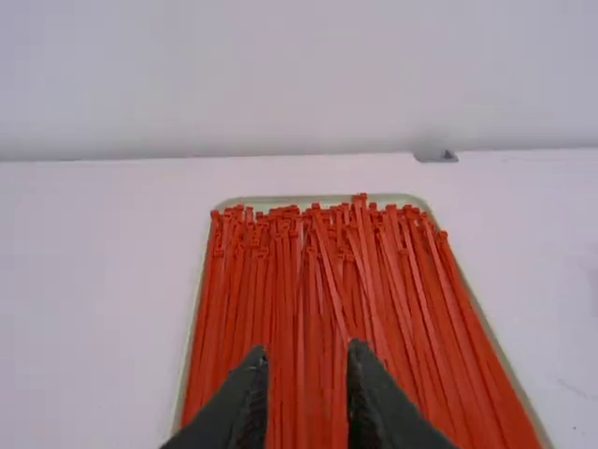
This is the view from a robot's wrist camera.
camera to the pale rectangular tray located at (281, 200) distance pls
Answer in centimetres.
Looks like 45.9 centimetres.
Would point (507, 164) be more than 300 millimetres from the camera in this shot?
yep
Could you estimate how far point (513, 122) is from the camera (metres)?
I'd say 0.578 metres.
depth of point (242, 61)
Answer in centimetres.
Close to 48.7 centimetres.
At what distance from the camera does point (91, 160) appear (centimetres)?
The depth is 55.8 centimetres.
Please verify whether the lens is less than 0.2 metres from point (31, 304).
nope
